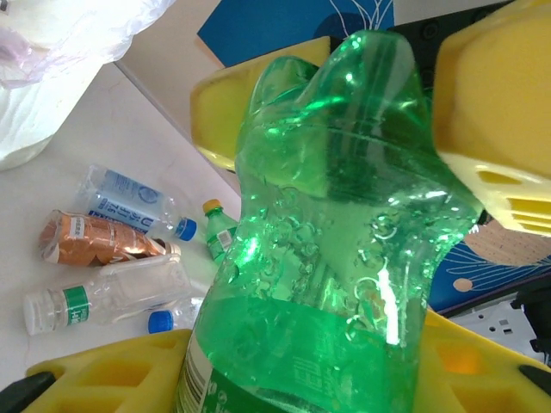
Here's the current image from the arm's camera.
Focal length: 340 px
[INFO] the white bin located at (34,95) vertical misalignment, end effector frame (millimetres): up 31
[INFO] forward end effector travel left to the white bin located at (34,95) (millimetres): 245
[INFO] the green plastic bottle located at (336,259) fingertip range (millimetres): 44
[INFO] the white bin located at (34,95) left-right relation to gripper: left
